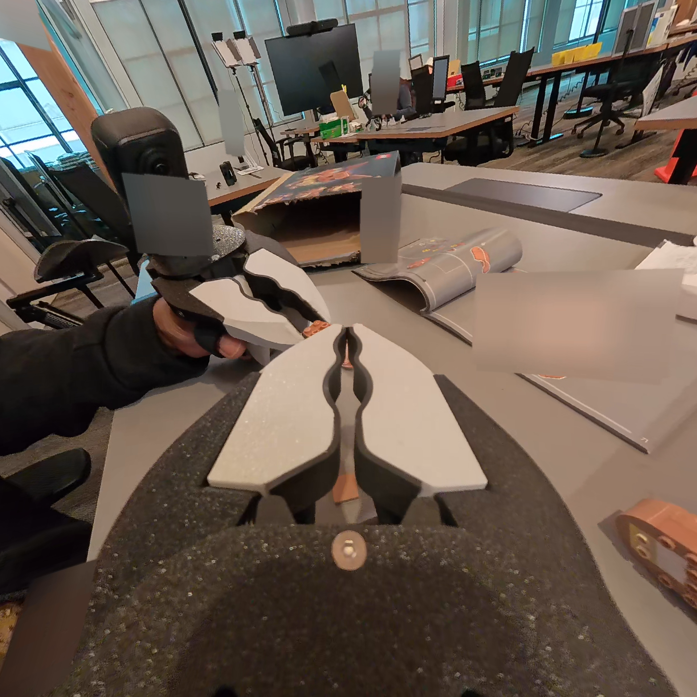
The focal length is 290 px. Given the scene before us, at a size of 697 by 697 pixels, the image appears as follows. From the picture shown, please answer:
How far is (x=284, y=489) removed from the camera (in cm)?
6.5

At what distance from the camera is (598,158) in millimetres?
2963

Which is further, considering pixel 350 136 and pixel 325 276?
pixel 350 136

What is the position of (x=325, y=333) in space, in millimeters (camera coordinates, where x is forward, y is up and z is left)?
(116, 6, 9)

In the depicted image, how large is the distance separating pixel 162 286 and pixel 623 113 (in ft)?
18.513

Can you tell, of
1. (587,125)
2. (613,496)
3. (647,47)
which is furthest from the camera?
(587,125)

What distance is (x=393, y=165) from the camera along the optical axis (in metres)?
0.517

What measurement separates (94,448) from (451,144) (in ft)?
10.321

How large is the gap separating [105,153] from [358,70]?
21.801ft

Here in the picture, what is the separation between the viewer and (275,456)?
69 mm

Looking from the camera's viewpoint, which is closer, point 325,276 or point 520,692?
point 520,692

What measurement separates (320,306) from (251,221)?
414 millimetres

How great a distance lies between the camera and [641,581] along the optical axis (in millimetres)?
131

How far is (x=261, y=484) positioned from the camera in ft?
0.208

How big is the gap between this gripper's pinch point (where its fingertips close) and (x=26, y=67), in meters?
6.901

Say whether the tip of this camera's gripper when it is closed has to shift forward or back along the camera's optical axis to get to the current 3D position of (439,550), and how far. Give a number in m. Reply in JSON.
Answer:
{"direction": "back", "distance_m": 0.094}

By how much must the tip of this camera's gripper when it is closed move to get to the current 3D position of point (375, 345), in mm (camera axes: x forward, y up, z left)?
(-34, -8, -11)

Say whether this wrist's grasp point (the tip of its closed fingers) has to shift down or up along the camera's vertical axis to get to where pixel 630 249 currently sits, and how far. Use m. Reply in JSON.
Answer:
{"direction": "up", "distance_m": 0.098}

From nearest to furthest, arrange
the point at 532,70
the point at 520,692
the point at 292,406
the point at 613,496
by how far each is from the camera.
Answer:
1. the point at 520,692
2. the point at 292,406
3. the point at 613,496
4. the point at 532,70

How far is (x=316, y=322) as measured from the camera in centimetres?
18.9

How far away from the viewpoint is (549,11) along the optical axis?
485.2 cm

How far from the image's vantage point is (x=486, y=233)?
32.1 cm

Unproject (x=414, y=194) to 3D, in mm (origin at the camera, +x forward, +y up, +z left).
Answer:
(621, 327, -139)

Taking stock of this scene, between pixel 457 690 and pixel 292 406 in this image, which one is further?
pixel 292 406

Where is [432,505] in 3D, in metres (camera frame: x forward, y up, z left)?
(0.060, -0.032, -0.017)

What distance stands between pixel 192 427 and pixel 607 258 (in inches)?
16.40

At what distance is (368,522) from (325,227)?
51.7cm
